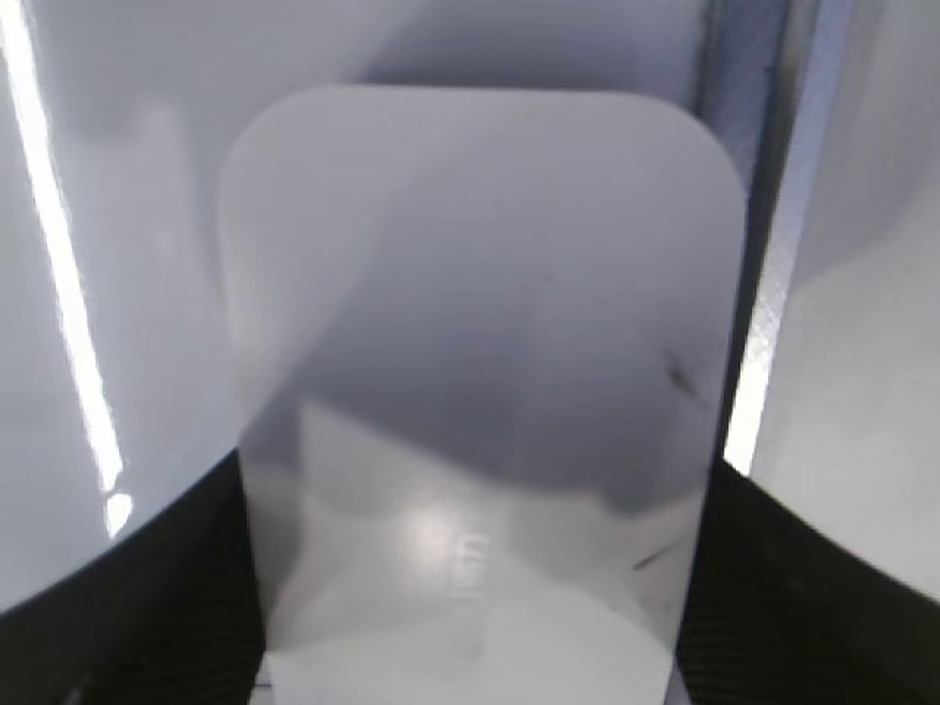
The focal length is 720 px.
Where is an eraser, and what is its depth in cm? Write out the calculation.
Location: (485, 340)
Edge pixels: (243, 395), (720, 395)
Apparent span = 720 - 243 = 477 px
True span ≈ 6.1 cm
Distance from the camera = focal length · true span / apparent span = 720 · 6.1 / 477 = 9.2 cm
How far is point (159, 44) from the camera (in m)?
0.106
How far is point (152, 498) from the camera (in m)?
0.143
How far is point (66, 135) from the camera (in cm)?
11.2
